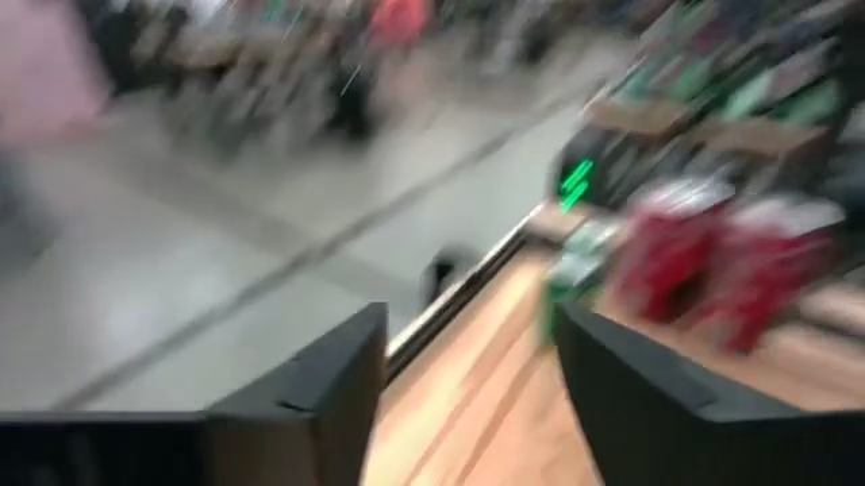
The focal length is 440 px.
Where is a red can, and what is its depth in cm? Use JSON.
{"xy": [677, 209], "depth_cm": 33.9}
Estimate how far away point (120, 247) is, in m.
2.339
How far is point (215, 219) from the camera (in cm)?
260.0
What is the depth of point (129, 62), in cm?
367.8
